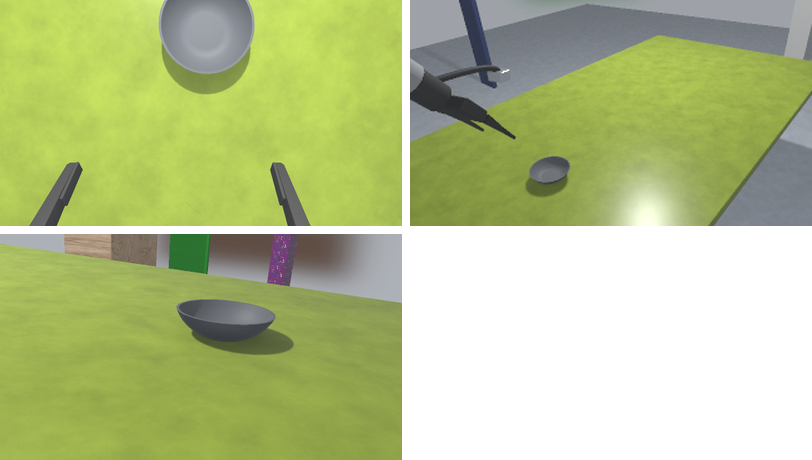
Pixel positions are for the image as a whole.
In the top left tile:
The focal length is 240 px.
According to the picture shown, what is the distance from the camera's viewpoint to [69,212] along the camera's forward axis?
13.44 inches

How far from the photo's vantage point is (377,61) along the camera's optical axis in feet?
1.129

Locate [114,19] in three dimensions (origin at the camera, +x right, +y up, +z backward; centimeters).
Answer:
(-11.6, 12.5, -32.1)

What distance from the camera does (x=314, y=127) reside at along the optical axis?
34.8 cm

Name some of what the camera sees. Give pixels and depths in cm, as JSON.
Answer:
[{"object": "bowl", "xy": [206, 33], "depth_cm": 32.5}]

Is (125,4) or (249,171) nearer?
(125,4)

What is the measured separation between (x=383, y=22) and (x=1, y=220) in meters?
0.606

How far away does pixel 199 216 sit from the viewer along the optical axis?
0.352 m

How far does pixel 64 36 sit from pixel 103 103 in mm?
102

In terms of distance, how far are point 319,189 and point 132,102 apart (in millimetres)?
300

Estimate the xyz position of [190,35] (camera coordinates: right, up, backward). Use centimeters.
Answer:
(-1.4, 10.5, -32.4)

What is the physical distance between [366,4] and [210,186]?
0.337 meters

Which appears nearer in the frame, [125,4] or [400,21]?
[125,4]

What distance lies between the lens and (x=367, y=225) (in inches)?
14.41

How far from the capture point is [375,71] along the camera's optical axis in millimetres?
345

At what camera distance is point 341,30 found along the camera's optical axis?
338 millimetres

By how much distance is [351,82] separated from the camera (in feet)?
1.132
